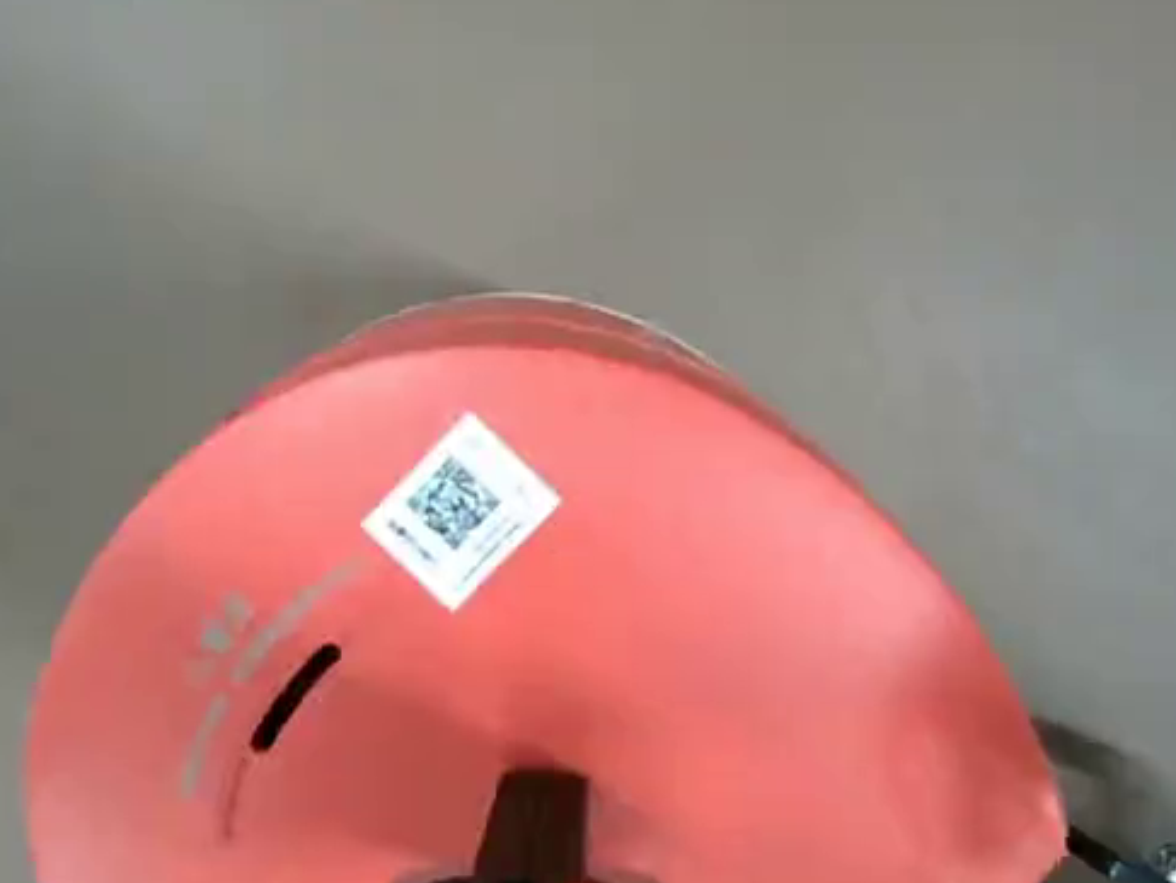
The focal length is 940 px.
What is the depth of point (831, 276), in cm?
32.2
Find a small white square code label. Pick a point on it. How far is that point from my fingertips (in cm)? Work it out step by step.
Where the fingertips would meet: pixel (547, 826), depth: about 15.6 cm
Small white square code label: pixel (460, 506), depth: about 14.5 cm
Forward = object depth - fingertip depth = 14.5 - 15.6 = -1.1 cm
Right of the fingertips: about -1.3 cm
Down from the fingertips: about -5.3 cm
Straight-line distance = sqrt(forward^2 + right^2 + down^2) = sqrt((-1.1)^2 + (-1.3)^2 + (-5.3)^2) = 5.6 cm
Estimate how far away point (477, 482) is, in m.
0.145
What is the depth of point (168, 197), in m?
0.305
